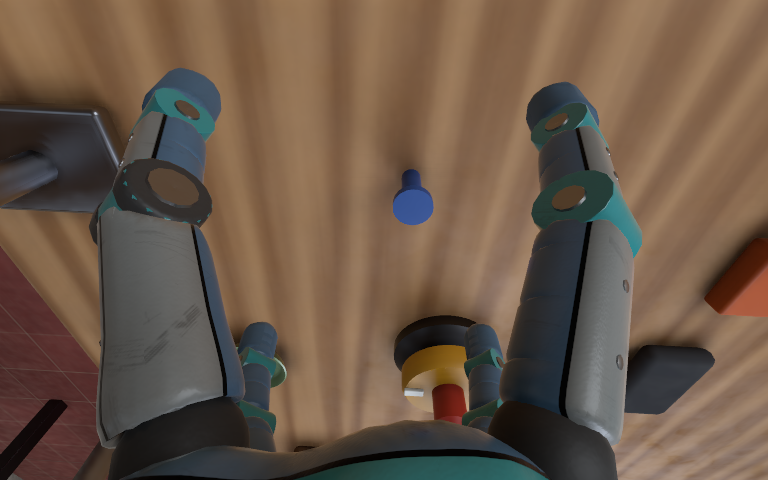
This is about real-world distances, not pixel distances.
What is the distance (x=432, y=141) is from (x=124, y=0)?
16.9 centimetres

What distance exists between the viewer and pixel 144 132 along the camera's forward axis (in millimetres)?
65

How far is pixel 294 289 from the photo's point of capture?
268mm

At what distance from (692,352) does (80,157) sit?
0.474m

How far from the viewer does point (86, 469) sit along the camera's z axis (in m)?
0.241

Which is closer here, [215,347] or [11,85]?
[215,347]

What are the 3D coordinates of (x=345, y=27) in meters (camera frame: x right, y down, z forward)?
(-0.019, -0.105, 0.161)

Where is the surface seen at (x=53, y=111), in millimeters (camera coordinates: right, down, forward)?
(-182, -71, 180)

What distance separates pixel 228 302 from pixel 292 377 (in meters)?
0.116

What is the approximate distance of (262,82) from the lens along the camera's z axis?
0.582 ft

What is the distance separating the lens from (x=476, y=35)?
6.35 inches

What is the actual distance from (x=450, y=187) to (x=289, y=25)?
0.125m

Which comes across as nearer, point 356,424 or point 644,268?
point 644,268

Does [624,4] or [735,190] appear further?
[735,190]

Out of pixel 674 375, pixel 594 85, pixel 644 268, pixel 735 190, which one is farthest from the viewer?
pixel 674 375

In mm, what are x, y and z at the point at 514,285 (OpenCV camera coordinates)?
(102, 36, 256)

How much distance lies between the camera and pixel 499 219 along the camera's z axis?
22.1 cm

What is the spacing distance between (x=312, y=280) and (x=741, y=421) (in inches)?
19.23

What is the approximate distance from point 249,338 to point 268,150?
0.375ft

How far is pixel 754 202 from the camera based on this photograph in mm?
207

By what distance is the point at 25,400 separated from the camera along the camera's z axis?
199.5 cm

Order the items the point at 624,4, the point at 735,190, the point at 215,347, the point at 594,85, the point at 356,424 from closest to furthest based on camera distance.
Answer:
the point at 215,347
the point at 624,4
the point at 594,85
the point at 735,190
the point at 356,424

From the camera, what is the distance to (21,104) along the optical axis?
0.181m
